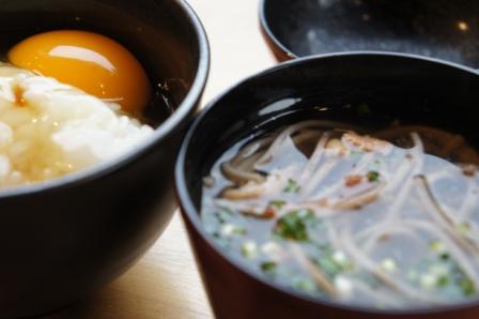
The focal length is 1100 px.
**Question:** The chopped green onion located at (294, 225) from the raw egg yolk located at (87, 65), distance?
A) 10 centimeters B) 7 centimeters
**Answer:** A

**Question:** If I'm looking through this camera, how far away is the raw egg yolk?
A) 59 centimeters B) 32 centimeters C) 18 centimeters
**Answer:** B

**Question:** The chopped green onion located at (294, 225): less than 18 centimeters from camera?
A) No B) Yes
**Answer:** A

**Question:** which of point (15, 92) and point (198, 237) does the camera see from farther away
A) point (15, 92) B) point (198, 237)
**Answer:** A

